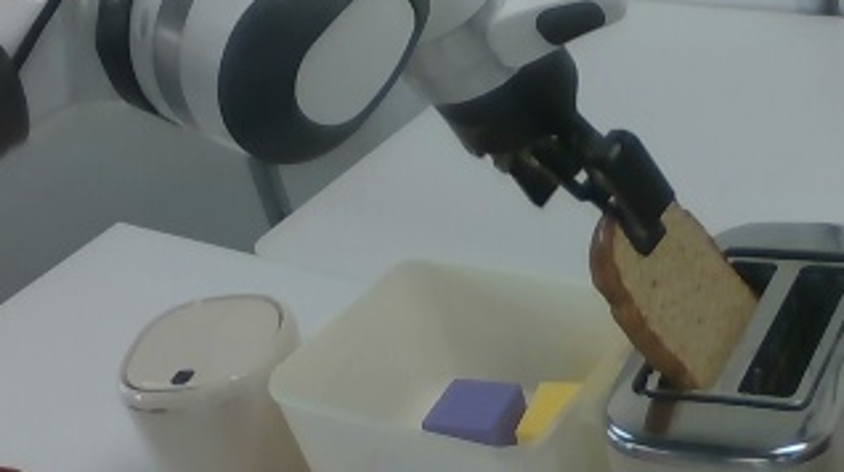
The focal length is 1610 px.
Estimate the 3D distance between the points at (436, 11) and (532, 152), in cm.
13.9
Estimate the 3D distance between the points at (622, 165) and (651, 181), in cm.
2.7
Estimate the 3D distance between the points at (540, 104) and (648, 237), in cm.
12.2
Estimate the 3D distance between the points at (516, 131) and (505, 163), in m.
0.087
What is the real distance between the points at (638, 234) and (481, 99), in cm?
14.6
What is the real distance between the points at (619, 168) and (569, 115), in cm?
3.8
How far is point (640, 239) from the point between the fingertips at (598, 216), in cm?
4.8
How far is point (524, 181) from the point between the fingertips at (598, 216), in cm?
4.9
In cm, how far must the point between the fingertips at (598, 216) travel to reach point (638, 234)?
5.0
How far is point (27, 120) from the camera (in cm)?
73.1
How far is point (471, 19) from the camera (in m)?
0.757
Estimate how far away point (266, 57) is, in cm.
67.0
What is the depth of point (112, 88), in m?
0.752
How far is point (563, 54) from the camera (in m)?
0.834
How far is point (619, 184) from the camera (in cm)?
84.1
